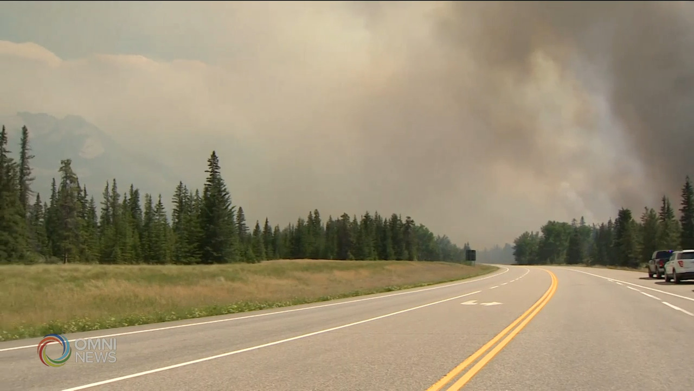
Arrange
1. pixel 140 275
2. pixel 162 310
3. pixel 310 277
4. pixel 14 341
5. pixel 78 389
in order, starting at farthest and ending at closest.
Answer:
pixel 310 277, pixel 140 275, pixel 162 310, pixel 14 341, pixel 78 389

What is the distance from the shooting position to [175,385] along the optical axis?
286 inches

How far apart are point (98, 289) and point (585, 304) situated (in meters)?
27.8

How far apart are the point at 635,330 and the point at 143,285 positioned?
105 ft

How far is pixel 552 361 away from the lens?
8.87 m

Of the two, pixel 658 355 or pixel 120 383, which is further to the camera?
pixel 658 355

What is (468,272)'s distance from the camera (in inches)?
2650

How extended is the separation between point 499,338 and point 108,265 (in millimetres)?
44804

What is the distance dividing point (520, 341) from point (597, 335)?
231 centimetres

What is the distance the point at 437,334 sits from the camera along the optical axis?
12.2 meters

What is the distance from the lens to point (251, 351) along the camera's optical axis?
400 inches

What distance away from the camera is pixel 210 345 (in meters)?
11.0

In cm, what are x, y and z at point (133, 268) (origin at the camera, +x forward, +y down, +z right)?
(4338, 638, -1866)

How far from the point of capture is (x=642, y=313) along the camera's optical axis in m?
16.6

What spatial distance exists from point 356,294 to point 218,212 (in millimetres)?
52419

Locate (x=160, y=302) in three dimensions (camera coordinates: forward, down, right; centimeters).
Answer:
(2500, 537, -941)

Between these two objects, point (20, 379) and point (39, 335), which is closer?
point (20, 379)

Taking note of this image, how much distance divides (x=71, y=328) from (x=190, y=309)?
644 centimetres

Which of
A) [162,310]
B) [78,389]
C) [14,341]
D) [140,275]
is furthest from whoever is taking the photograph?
[140,275]

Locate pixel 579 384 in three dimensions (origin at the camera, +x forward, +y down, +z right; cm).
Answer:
(723, 276, 340)

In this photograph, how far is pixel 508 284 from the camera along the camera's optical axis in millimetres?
36625

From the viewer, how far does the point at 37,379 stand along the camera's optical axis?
25.1ft

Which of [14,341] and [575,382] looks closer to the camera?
[575,382]
